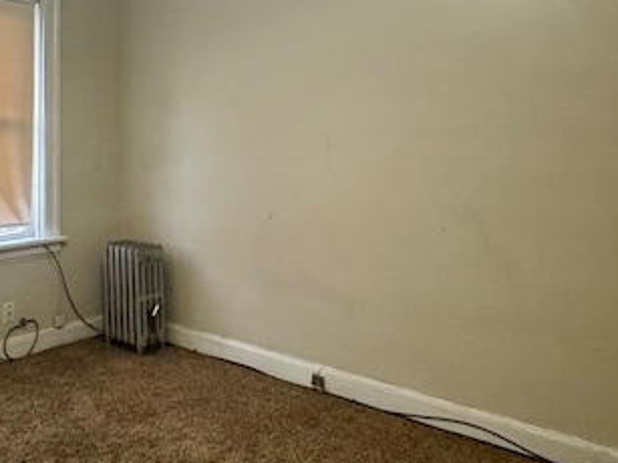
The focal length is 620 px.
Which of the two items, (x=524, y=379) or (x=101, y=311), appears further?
(x=101, y=311)

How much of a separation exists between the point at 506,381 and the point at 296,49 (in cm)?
185

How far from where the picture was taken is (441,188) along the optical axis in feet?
9.28

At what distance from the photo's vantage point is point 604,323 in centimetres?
254

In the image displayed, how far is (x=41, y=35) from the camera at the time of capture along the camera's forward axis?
3.51m

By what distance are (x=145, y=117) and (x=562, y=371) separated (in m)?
2.74

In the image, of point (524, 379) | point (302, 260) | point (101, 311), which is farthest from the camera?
point (101, 311)

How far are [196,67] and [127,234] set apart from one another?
1.27 metres

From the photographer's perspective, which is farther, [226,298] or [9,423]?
[226,298]

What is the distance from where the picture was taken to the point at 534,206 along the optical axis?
2613 millimetres

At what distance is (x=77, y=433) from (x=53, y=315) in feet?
4.10

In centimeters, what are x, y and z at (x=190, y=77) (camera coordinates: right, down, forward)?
(-74, -95, 365)

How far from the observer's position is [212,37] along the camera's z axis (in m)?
3.51

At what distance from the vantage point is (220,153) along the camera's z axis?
11.8 ft

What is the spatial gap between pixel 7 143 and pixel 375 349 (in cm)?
238

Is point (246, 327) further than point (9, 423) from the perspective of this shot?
Yes

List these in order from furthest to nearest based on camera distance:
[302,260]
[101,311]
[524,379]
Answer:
1. [101,311]
2. [302,260]
3. [524,379]

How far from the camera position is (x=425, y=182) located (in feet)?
9.41

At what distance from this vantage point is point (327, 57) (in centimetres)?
308

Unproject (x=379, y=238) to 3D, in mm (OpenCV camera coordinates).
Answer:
(330, 17, 3050)

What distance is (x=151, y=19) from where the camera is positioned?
3773mm

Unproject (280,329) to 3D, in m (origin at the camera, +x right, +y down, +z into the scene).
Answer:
(-0.17, 0.51, 3.48)

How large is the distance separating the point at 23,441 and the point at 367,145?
2011mm
